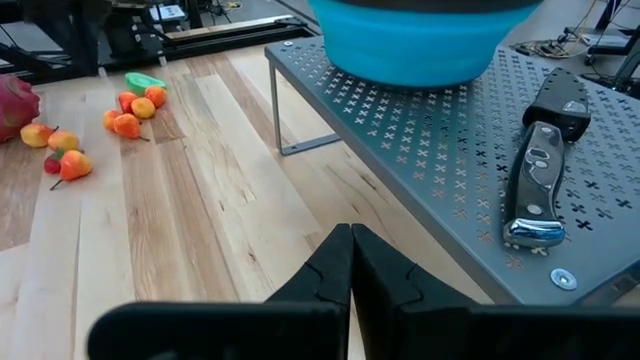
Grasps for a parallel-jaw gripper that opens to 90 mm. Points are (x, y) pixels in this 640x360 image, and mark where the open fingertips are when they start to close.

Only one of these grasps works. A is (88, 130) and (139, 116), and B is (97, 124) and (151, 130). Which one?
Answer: B

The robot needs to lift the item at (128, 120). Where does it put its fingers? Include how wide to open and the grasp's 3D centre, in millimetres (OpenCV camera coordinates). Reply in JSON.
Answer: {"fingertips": [[94, 127], [151, 129]], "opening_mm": 84, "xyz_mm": [-280, -75, 454]}

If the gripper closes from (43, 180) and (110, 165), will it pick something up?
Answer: Yes

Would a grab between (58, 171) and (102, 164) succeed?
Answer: Yes

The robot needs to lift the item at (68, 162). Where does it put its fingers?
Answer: [[56, 183], [94, 159]]

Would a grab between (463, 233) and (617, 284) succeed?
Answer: No

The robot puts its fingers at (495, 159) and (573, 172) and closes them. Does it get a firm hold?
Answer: Yes

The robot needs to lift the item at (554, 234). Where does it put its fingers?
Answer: [[485, 168], [581, 193]]

